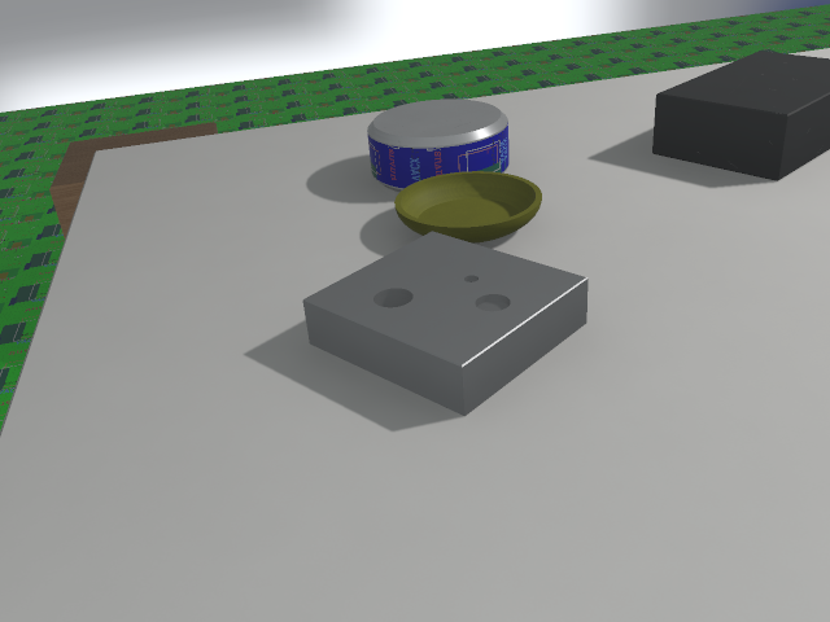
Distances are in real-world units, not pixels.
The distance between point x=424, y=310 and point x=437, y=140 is 17 cm.
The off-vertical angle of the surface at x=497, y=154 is 0 degrees.
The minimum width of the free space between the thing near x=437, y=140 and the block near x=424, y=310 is 9 cm.
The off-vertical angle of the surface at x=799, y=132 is 0 degrees.
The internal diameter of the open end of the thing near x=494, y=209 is 7 cm.
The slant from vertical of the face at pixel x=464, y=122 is 90 degrees.
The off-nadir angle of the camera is 61 degrees.
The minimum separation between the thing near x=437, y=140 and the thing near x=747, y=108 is 9 cm.
